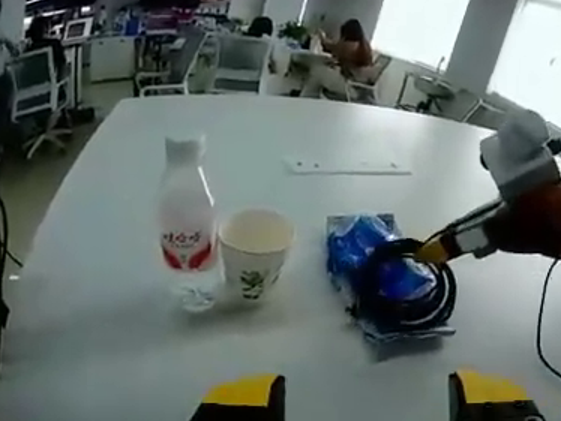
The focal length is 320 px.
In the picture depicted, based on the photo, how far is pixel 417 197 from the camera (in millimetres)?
580

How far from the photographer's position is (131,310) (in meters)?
0.30

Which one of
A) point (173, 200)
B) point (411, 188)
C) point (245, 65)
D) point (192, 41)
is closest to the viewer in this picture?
point (173, 200)

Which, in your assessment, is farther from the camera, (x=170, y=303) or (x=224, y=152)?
(x=224, y=152)

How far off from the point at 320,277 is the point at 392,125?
0.81 meters

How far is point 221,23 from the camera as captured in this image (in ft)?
18.25

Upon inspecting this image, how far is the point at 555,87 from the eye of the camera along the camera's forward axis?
68.43 inches

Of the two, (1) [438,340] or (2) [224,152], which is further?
(2) [224,152]

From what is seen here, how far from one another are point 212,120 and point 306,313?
63.1 cm

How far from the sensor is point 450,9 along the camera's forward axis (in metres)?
2.78

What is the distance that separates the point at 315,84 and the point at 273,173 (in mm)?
2814

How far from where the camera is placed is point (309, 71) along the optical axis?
3.15 meters

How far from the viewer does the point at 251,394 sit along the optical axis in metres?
0.09

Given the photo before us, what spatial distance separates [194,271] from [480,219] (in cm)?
27.3

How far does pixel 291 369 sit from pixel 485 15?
136.30 inches

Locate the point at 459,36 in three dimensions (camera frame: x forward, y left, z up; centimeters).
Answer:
(257.9, -172.5, 191.8)

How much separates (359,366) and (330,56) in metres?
3.24

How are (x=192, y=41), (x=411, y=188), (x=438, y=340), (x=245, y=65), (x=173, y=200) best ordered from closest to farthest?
(x=173, y=200), (x=438, y=340), (x=411, y=188), (x=192, y=41), (x=245, y=65)

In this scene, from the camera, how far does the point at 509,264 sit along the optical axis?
42.2 cm

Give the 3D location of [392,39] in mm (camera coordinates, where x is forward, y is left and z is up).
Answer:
(3788, -1396, 2453)

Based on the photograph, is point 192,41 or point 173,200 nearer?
point 173,200

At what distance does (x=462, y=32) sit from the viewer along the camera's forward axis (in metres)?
2.53

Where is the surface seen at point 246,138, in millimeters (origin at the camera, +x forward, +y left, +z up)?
(718, 83, 164)
